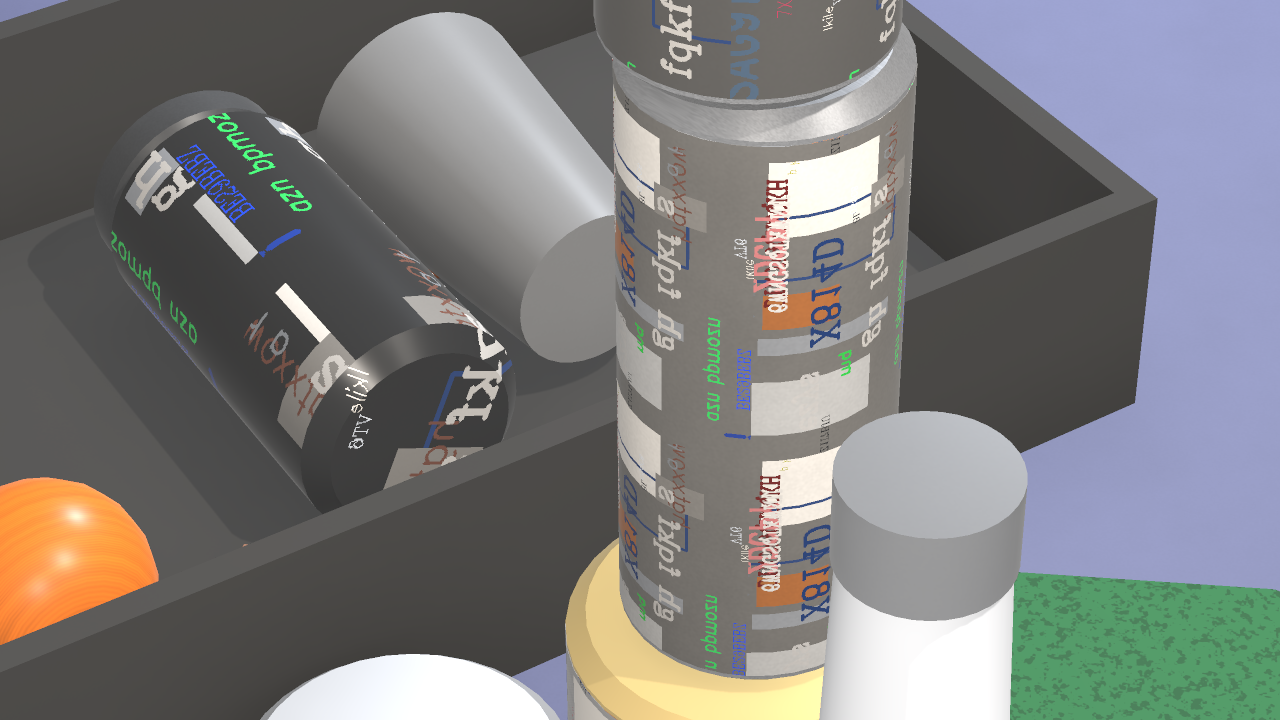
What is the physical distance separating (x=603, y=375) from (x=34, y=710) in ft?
0.80

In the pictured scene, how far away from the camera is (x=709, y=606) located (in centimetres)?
64.2

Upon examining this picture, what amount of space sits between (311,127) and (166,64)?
6.4cm

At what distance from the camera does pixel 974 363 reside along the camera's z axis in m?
0.95

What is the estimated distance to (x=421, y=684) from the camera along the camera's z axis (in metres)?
0.87

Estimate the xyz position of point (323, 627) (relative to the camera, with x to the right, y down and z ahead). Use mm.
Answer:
(-81, 68, 867)

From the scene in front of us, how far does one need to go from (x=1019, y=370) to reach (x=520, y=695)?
0.19m

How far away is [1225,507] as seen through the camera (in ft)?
3.18

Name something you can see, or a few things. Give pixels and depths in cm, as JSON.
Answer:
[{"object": "can", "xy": [751, 353], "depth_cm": 60.1}, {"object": "cup", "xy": [480, 179], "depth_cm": 98.6}]

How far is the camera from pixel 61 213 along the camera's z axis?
3.524ft

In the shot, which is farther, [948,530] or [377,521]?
[377,521]

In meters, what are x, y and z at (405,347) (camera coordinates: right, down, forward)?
(-0.063, -0.003, 0.920)

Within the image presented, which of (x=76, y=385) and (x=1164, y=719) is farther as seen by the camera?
(x=76, y=385)

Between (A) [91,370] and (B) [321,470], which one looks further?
(A) [91,370]

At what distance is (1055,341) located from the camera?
0.97 metres

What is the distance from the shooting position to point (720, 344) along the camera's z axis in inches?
23.67

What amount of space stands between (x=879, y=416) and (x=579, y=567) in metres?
0.29

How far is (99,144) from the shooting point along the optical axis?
42.02 inches
